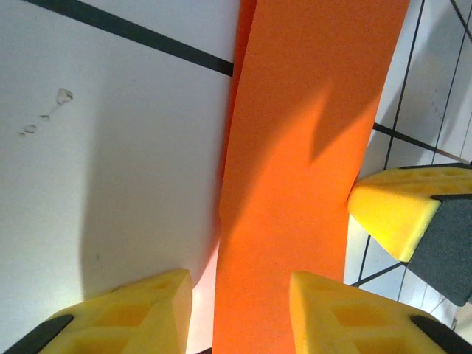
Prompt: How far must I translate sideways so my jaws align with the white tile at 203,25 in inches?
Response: 0.4 inches left

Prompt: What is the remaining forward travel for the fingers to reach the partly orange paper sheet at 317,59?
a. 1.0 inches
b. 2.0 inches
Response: b. 2.0 inches

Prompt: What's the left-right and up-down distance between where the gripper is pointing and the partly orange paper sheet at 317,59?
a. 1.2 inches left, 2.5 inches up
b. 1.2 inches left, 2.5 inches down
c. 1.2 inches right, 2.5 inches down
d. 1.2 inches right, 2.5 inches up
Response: d. 1.2 inches right, 2.5 inches up

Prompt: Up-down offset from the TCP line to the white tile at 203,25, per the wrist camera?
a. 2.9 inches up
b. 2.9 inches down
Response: a. 2.9 inches up

